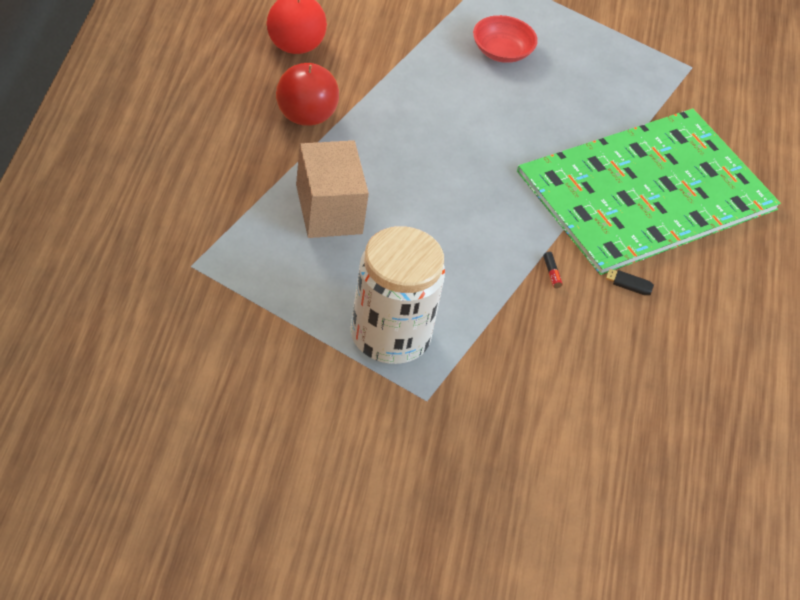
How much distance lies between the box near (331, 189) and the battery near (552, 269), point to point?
25 cm

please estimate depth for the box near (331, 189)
158 cm

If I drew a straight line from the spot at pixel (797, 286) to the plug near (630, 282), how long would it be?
19 cm

